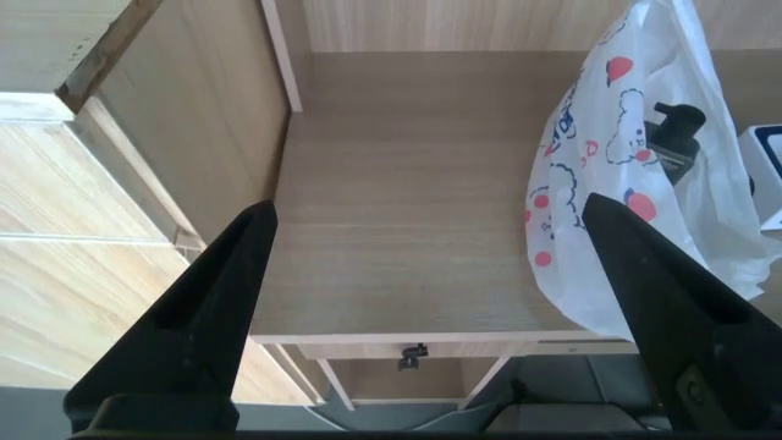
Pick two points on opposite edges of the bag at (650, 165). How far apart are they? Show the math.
True span ≈ 23.7 cm
Opposite edges: (526, 209), (735, 135)
Apparent span = √((735 - 526)² + (209 - 135)²) = 222 px
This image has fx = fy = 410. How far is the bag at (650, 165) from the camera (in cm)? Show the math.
Depth = focal length × true span / apparent span = 410 × 23.7 / 222 = 43.8 cm
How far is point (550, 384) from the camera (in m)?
1.066
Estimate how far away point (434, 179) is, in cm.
52.3
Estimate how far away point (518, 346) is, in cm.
50.6
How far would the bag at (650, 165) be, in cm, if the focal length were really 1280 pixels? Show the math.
Depth = focal length × true span / apparent span = 1280 × 23.7 / 222 = 136.6 cm
